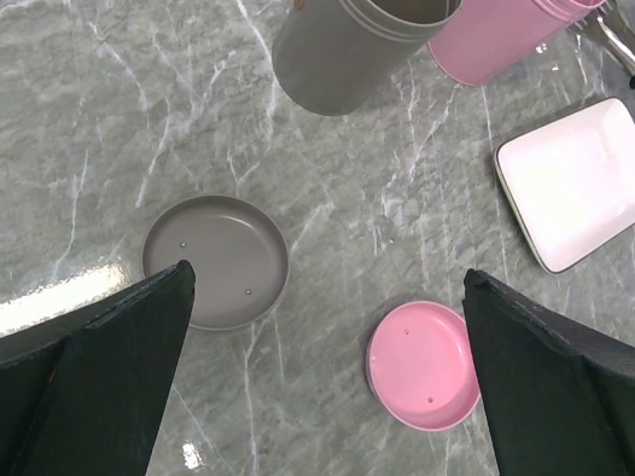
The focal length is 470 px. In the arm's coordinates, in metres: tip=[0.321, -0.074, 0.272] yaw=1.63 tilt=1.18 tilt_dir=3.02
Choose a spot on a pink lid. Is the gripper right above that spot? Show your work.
Pink lid: at (421, 375)
Going straight down, the gripper lands at: (212, 317)
Error right in the image ≈ 0.192 m
Error up in the image ≈ -0.045 m
Image right, in the arm's axes = (cos(yaw), sin(yaw)) = (cos(1.63), sin(1.63)) = (-0.059, 0.998)
Image up, in the arm's axes = (-sin(yaw), cos(yaw)) = (-0.998, -0.059)
Move = error right × image right + error up × image up = 0.192 × (-0.059, 0.998) + (-0.045) × (-0.998, -0.059) = (0.034, 0.194) m
Target = tip + move = (0.321, -0.074) + (0.034, 0.194) = (0.355, 0.120) m
Distance to move = √(0.034² + 0.194²) = 0.197 m
Lined up (within 0.02 m)? 0.197 ≥ 0.02, so no
